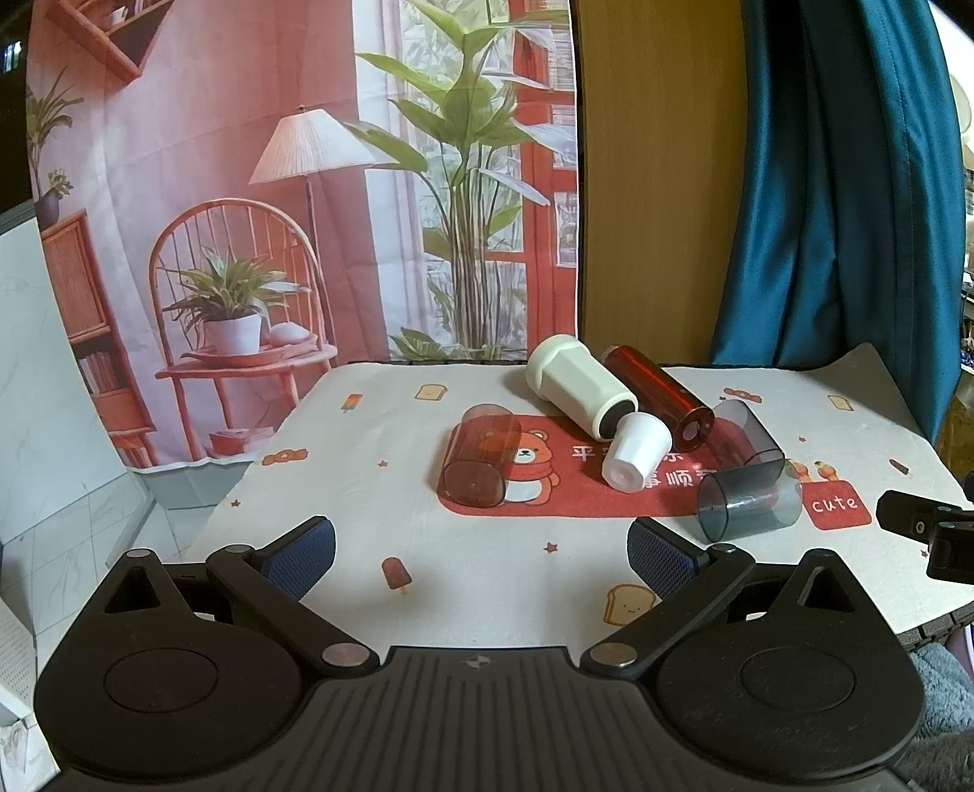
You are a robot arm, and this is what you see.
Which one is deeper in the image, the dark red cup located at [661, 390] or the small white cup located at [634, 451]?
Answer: The dark red cup, it's more distant.
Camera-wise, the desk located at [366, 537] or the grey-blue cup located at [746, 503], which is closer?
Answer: The closer one is the grey-blue cup.
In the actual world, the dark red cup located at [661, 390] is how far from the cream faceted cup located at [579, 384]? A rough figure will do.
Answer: They're about 4 inches apart.
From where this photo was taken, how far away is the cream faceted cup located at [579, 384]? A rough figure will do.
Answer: 20 inches.
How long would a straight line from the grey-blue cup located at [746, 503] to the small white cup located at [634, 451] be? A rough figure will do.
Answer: My estimate is 5 inches.
